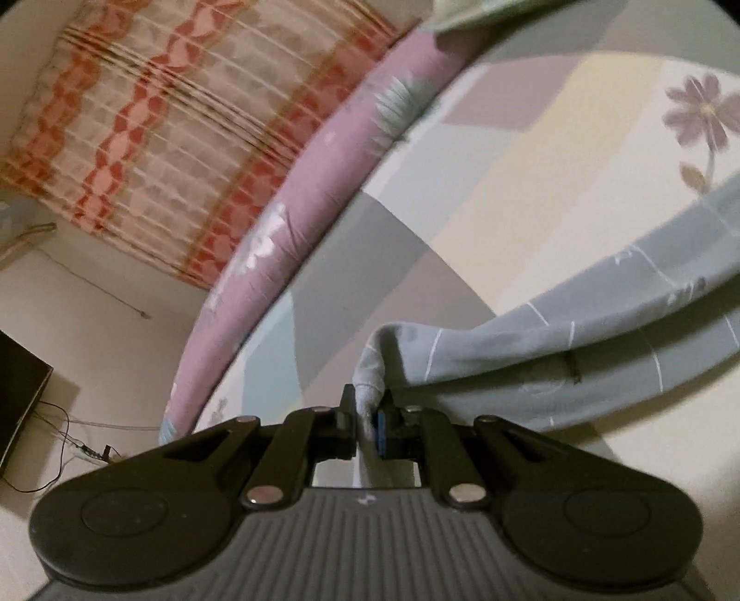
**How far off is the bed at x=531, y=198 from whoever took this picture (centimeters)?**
Roughly 26.5 cm.

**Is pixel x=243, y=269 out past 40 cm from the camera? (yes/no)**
Yes.

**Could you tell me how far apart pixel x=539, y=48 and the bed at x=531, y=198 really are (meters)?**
~0.340 m

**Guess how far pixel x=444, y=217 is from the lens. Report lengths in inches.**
The depth is 14.0 in.

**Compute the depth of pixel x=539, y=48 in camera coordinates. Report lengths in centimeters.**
35.9 cm or so.

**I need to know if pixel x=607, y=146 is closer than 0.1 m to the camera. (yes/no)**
No.

